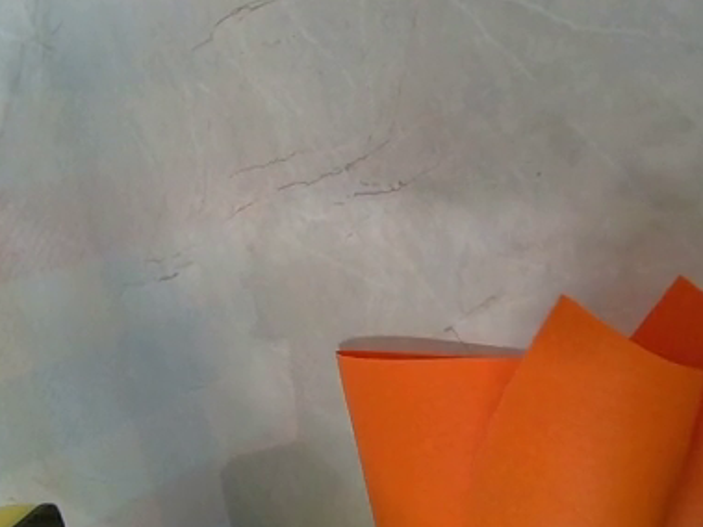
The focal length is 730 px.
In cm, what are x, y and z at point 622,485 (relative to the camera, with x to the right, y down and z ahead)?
(3.3, 2.7, 8.7)

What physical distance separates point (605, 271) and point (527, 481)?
0.096ft

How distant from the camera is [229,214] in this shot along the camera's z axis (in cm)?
14.7

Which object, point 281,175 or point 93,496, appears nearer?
point 281,175

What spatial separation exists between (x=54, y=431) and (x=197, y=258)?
12.7 centimetres

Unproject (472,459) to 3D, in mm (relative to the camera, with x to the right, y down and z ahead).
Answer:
(19, 31, 114)

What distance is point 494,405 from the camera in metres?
0.109

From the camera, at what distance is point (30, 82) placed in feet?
0.634

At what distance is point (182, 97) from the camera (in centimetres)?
14.7

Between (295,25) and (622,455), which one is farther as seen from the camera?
(295,25)

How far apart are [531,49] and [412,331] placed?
49 millimetres

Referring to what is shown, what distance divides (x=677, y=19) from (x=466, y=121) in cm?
3.1

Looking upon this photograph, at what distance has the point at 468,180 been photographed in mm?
104

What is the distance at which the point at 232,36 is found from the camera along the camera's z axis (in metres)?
0.132

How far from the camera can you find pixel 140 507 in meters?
0.216

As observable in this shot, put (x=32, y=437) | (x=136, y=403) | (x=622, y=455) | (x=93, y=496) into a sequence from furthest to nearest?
(x=32, y=437)
(x=93, y=496)
(x=136, y=403)
(x=622, y=455)

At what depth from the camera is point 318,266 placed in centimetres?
13.2

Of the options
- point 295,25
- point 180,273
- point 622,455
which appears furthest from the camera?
point 180,273

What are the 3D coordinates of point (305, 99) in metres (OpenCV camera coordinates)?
(-0.008, -0.028, 0.123)

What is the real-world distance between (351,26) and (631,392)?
0.067 metres

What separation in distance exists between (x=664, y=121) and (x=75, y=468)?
22.5 cm

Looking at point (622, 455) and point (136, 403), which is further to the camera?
point (136, 403)

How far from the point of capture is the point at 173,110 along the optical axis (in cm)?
15.1
